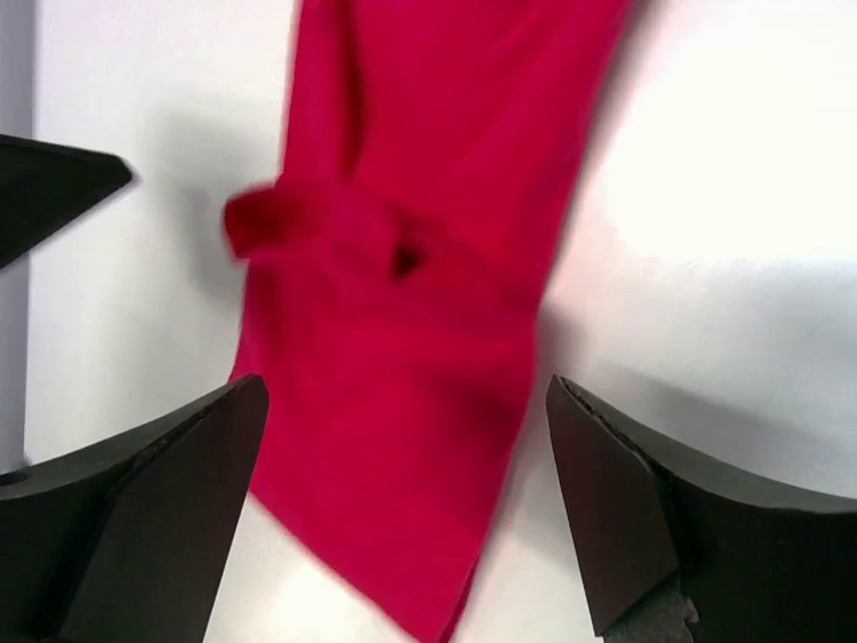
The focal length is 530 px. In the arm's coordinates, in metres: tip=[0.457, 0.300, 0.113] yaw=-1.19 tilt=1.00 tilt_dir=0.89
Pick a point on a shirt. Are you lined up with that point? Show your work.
Shirt: pixel (429, 268)
Spot straight below the gripper: (540, 359)
Error right in the image ≈ -0.051 m
Error up in the image ≈ 0.039 m
Image right, in the arm's axes = (cos(yaw), sin(yaw)) = (cos(-1.19), sin(-1.19)) = (0.372, -0.928)
Image up, in the arm's axes = (-sin(yaw), cos(yaw)) = (0.928, 0.372)
Move = error right · image right + error up · image up = -0.051 · (0.372, -0.928) + 0.039 · (0.928, 0.372) = (0.017, 0.062) m
Target = tip + move = (0.457, 0.300) + (0.017, 0.062) = (0.474, 0.362) m
Distance to move = √(0.017² + 0.062²) = 0.064 m
Lined up (within 0.02 m)? 0.064 ≥ 0.02, so no
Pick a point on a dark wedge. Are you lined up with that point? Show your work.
Dark wedge: pixel (47, 188)
Spot straight below the gripper: (540, 359)
Error right in the image ≈ -0.156 m
Error up in the image ≈ 0.068 m
Image right, in the arm's axes = (cos(yaw), sin(yaw)) = (cos(-1.19), sin(-1.19)) = (0.372, -0.928)
Image up, in the arm's axes = (-sin(yaw), cos(yaw)) = (0.928, 0.372)
Move = error right · image right + error up · image up = -0.156 · (0.372, -0.928) + 0.068 · (0.928, 0.372) = (0.005, 0.170) m
Target = tip + move = (0.457, 0.300) + (0.005, 0.170) = (0.462, 0.470) m
Distance to move = √(0.005² + 0.170²) = 0.170 m
Lined up (within 0.02 m)? 0.170 ≥ 0.02, so no
